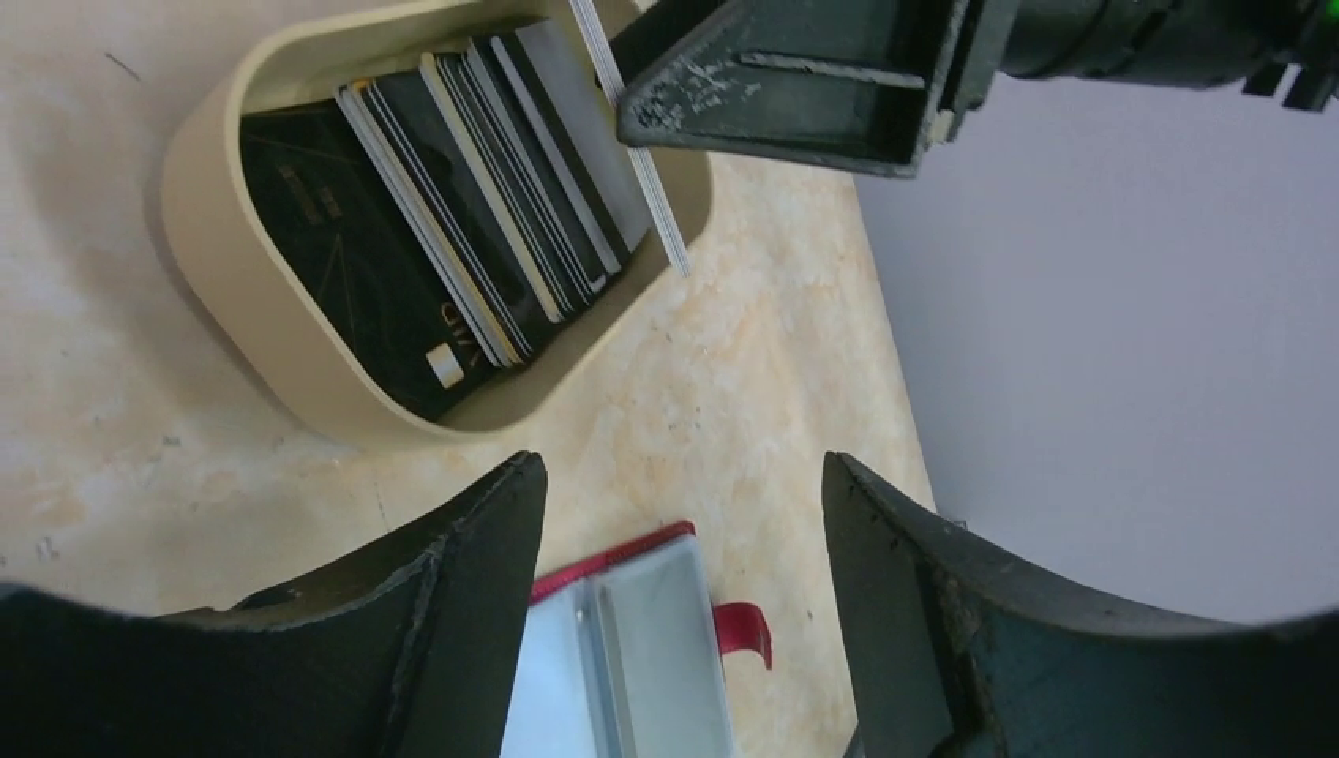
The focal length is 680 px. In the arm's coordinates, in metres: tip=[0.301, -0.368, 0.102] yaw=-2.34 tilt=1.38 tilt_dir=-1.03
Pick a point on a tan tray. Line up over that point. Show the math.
Tan tray: pixel (341, 48)
Spot straight below the gripper: (436, 513)
Error right in the picture ≈ -0.070 m
Error up in the picture ≈ 0.094 m
Picture right, in the arm's axes = (cos(yaw), sin(yaw)) = (cos(-2.34), sin(-2.34)) = (-0.696, -0.718)
Picture up, in the arm's axes = (-sin(yaw), cos(yaw)) = (0.718, -0.696)
Move = error right × picture right + error up × picture up = -0.070 × (-0.696, -0.718) + 0.094 × (0.718, -0.696) = (0.116, -0.015) m
Goal = tip + move = (0.301, -0.368) + (0.116, -0.015) = (0.417, -0.383) m
Distance to move = √(0.116² + (-0.015)²) = 0.117 m
Lined up to begin with (within 0.02 m)? 0.117 ≥ 0.02, so no
